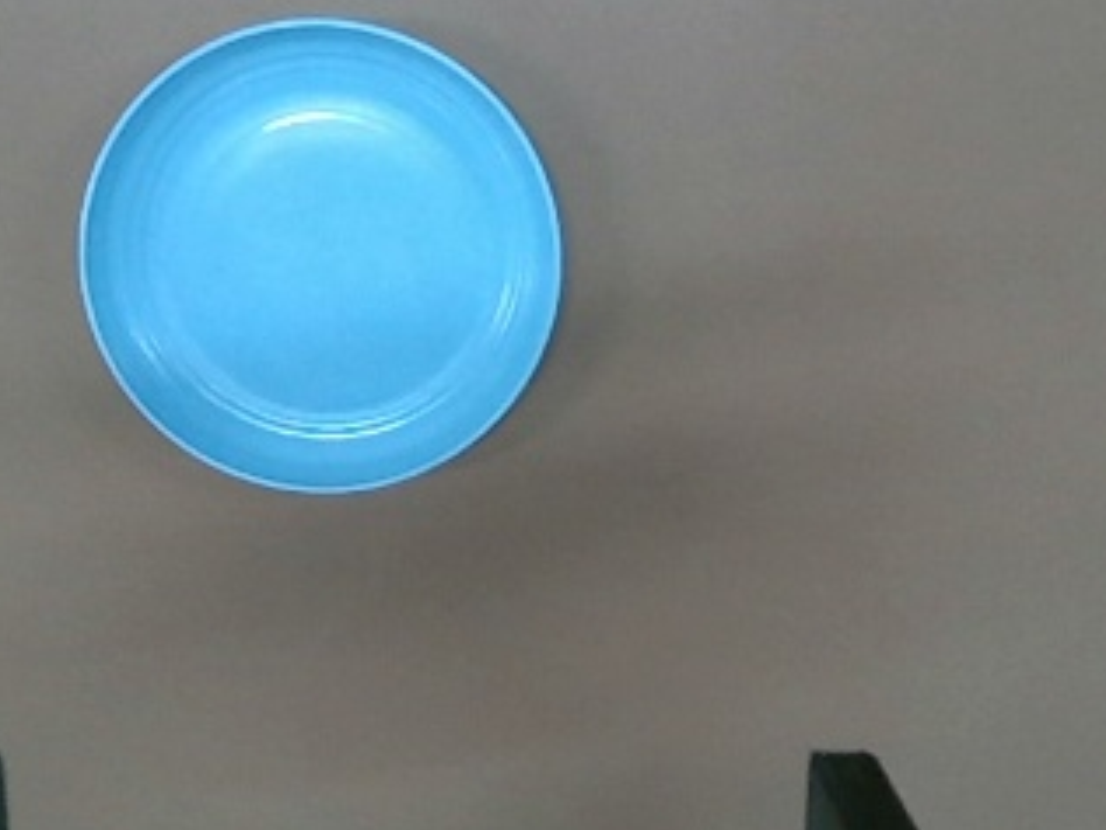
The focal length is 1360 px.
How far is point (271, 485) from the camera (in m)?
0.576
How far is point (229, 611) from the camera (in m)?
0.609
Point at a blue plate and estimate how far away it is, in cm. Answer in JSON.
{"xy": [320, 208], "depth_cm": 57.4}
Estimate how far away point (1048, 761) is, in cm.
63.1
